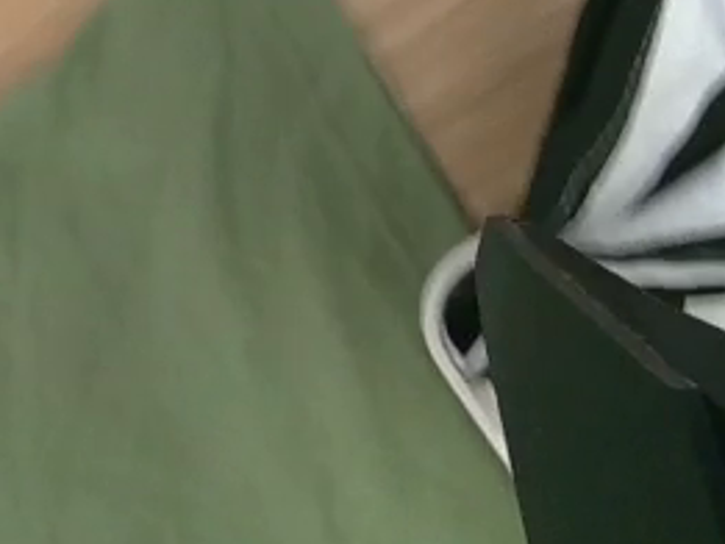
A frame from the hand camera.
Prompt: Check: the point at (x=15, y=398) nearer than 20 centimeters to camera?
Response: No

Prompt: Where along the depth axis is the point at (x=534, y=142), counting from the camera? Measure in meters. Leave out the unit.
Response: 0.292

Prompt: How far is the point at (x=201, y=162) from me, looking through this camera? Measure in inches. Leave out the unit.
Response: 12.1

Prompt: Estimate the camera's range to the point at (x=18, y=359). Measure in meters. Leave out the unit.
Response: 0.321

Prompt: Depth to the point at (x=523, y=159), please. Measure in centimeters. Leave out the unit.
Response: 29.3

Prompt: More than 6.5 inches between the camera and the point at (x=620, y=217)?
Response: Yes

